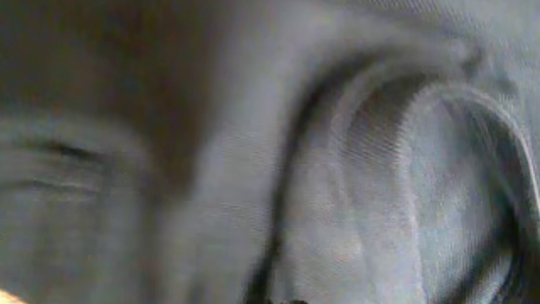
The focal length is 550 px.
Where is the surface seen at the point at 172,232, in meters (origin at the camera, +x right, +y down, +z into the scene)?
(-0.024, 0.020, 0.140)

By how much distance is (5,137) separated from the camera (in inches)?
5.05

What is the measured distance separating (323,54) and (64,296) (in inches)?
3.62

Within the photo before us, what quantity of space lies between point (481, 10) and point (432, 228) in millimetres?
57

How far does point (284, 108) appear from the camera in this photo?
5.16 inches

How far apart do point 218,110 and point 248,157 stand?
0.55 inches

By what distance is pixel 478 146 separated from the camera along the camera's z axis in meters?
0.140

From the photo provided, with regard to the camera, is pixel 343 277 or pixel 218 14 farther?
pixel 343 277

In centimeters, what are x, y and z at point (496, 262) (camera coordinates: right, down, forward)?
(6.3, 3.1, 15.3)

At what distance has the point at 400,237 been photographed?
5.46 inches

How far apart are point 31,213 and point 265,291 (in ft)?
0.205

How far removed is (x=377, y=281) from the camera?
144 millimetres

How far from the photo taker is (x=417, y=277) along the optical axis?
144 mm

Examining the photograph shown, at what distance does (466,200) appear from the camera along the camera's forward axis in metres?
0.145

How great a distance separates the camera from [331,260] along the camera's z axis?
0.464 feet

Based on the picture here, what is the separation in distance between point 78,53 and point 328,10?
58 millimetres

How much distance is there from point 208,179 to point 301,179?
0.075ft

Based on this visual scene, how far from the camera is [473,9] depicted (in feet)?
0.423

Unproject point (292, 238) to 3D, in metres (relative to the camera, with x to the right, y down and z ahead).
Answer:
(0.006, 0.022, 0.140)
